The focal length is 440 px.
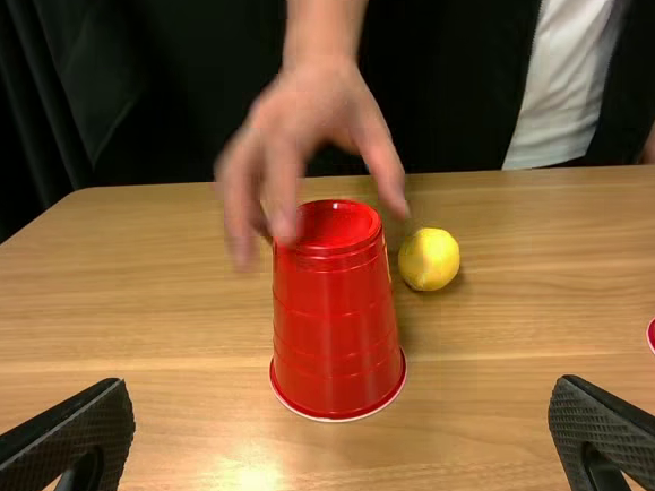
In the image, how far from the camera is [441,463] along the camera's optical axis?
0.784 feet

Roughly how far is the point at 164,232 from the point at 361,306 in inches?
12.83

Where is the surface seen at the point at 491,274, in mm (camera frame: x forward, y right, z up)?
(391, 146, -26)

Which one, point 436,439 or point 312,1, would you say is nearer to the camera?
point 436,439

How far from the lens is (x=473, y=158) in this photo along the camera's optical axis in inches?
25.45

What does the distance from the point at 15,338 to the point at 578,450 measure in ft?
1.346

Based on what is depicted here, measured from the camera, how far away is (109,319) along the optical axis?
0.370m

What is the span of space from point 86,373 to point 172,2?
49.8 cm

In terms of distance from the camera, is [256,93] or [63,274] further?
[256,93]

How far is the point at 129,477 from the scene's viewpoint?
0.801ft

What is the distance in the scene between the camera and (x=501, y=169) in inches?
25.74

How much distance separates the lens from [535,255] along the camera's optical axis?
413 mm

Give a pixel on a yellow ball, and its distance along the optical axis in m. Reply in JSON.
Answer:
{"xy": [429, 260], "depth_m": 0.353}

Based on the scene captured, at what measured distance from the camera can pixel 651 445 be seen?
6.0 cm

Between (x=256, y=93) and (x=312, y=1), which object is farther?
(x=256, y=93)

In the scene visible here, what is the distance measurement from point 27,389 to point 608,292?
0.448 metres

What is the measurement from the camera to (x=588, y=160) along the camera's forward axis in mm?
654

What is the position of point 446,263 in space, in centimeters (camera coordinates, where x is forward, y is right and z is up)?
(35.6, 9.6, -1.4)
